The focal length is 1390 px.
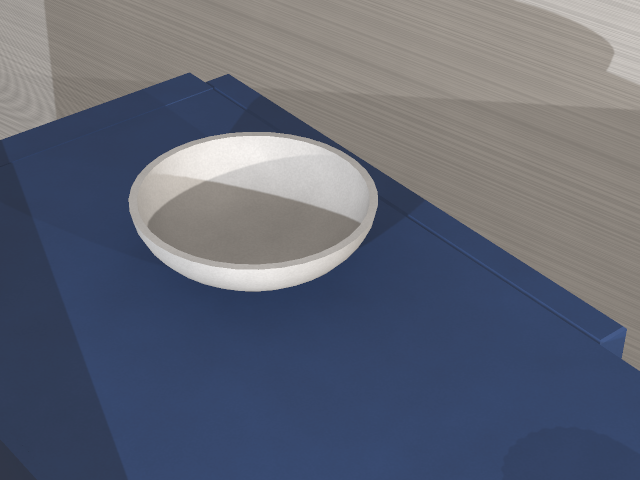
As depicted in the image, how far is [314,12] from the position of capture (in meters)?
0.903

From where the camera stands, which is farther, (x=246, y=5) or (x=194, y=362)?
(x=246, y=5)

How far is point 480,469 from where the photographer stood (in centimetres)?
42.5

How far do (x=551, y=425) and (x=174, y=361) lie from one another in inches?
4.93

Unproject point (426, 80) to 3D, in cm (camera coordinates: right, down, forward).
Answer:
(6.6, -9.9, 86.8)

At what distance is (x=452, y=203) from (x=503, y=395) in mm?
456

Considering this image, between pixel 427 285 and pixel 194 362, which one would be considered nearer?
pixel 194 362

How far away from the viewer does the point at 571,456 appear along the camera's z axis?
43.0 centimetres

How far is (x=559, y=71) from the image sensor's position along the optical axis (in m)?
0.800

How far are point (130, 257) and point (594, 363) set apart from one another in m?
0.171

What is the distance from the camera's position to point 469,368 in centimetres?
46.3

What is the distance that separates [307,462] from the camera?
16.77 inches

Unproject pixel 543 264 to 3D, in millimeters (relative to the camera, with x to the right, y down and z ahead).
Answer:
(140, 15, 875)

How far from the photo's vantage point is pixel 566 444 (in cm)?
43.4

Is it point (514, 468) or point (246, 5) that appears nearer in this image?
point (514, 468)

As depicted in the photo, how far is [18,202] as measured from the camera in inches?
21.24
